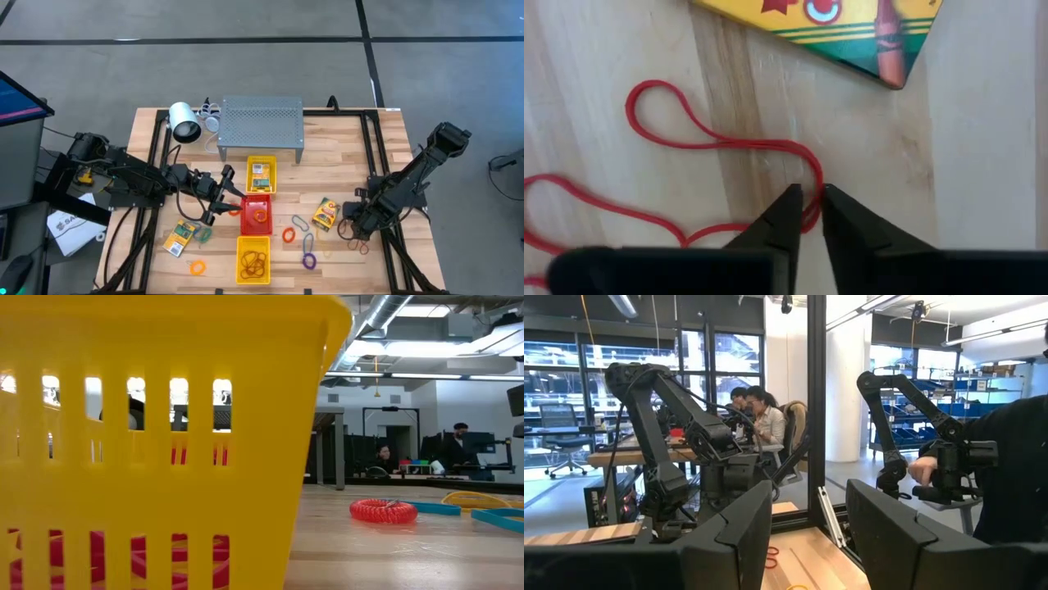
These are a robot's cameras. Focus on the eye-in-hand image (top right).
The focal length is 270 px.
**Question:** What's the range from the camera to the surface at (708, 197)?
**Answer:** Depth: 11.0 cm.

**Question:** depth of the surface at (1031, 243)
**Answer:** Around 11.9 cm.

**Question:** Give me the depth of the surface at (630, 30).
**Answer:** It's about 9.9 cm away.

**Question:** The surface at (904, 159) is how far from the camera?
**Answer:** 11.1 cm, roughly.

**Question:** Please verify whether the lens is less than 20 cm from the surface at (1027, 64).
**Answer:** Yes

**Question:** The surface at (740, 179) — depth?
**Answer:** Around 11.0 cm.

